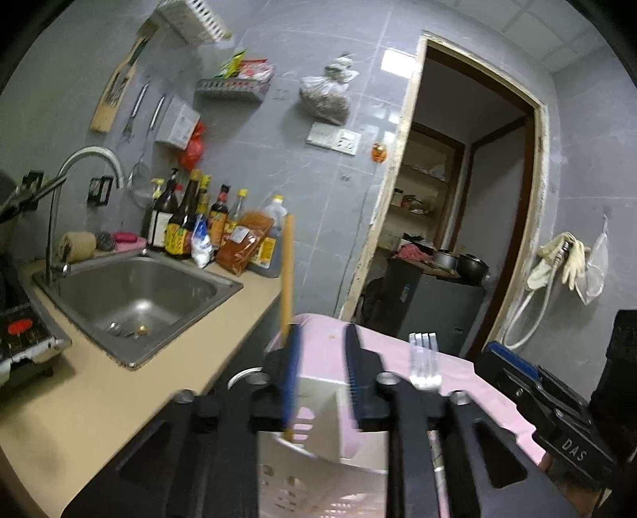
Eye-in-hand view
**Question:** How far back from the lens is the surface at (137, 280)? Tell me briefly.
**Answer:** Roughly 54.6 cm from the viewpoint.

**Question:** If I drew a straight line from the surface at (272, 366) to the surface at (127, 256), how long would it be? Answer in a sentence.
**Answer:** It's about 67.6 cm.

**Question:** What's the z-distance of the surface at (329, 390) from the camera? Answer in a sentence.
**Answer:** That's 15.4 cm.

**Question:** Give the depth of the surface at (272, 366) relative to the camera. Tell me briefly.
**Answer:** Looks like 8.8 cm.

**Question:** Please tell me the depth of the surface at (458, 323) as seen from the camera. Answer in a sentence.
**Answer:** It's 124.1 cm away.

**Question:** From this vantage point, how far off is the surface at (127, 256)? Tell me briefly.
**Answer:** Around 52.1 cm.

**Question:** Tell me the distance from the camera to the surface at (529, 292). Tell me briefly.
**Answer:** Somewhere near 72.7 cm.

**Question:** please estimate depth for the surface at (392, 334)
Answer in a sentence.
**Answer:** Its depth is about 131.2 cm.

